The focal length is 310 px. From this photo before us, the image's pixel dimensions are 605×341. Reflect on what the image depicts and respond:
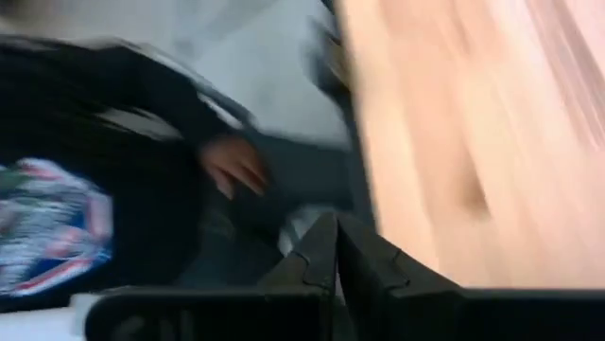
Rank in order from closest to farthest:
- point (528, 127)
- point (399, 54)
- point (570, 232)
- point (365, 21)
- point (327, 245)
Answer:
point (327, 245) < point (570, 232) < point (528, 127) < point (399, 54) < point (365, 21)

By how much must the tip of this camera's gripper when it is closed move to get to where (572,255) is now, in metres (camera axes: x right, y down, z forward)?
(0.168, 0.036, 0.092)

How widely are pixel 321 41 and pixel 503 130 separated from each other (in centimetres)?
18.4

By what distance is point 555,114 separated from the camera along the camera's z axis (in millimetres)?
222

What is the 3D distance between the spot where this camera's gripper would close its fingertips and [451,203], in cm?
17.9

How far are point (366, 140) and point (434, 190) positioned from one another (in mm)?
83

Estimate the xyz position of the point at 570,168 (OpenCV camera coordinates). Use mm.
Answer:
(185, -3, 211)

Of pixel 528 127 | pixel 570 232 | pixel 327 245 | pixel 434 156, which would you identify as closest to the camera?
pixel 327 245

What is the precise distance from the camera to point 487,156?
242 millimetres

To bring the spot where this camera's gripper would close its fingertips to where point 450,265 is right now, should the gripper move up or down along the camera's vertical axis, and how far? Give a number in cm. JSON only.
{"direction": "down", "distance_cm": 5.5}

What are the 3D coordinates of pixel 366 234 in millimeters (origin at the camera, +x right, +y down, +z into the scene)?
(17, 17, 84)

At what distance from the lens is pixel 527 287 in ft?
0.69

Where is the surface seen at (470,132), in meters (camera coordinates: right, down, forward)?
(0.138, -0.033, 0.253)

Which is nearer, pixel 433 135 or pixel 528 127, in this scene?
pixel 528 127

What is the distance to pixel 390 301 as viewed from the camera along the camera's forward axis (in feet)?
0.18

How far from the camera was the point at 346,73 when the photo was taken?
1.077 ft

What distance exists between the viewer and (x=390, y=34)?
315mm

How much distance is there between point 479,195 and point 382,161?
0.287 feet

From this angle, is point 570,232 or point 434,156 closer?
point 570,232

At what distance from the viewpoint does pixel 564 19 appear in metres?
0.23

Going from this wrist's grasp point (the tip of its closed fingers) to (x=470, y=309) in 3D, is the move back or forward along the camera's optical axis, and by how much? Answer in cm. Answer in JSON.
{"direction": "back", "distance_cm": 7.5}

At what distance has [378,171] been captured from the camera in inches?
11.55

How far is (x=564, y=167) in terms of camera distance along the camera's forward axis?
0.697 ft

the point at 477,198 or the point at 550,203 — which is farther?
the point at 477,198

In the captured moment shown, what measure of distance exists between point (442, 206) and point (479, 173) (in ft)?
0.13

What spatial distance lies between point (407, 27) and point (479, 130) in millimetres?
130

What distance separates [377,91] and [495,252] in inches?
7.05
